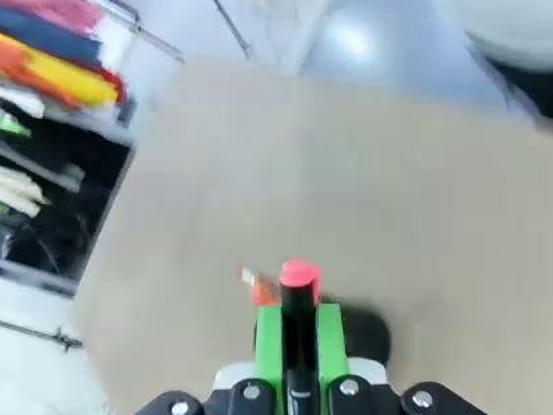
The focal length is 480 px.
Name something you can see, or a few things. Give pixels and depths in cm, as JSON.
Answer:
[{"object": "holder", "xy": [363, 331], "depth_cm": 42.9}]

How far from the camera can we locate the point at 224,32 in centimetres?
284.9

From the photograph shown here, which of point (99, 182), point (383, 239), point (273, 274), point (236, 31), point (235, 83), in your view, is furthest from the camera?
point (236, 31)

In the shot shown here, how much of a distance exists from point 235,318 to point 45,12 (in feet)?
5.55

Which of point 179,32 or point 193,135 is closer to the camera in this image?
point 193,135

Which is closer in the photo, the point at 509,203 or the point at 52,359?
the point at 509,203

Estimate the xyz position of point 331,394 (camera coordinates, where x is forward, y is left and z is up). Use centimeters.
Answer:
(10.6, -1.2, -4.3)

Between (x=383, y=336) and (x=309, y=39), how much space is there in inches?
80.31

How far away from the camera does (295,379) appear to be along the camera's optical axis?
0.431 feet

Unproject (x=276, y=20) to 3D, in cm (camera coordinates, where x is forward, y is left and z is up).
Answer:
(250.1, 0.5, 101.0)

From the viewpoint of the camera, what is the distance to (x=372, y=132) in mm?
527

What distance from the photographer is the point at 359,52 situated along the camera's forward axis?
197.5 centimetres

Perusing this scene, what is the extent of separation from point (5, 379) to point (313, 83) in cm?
161.9

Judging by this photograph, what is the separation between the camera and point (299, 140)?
2.006ft

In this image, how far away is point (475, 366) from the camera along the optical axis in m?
0.37

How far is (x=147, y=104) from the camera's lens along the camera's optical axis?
3.35 metres

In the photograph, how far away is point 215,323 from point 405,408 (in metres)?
0.55

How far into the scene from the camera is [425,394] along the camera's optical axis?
100 millimetres
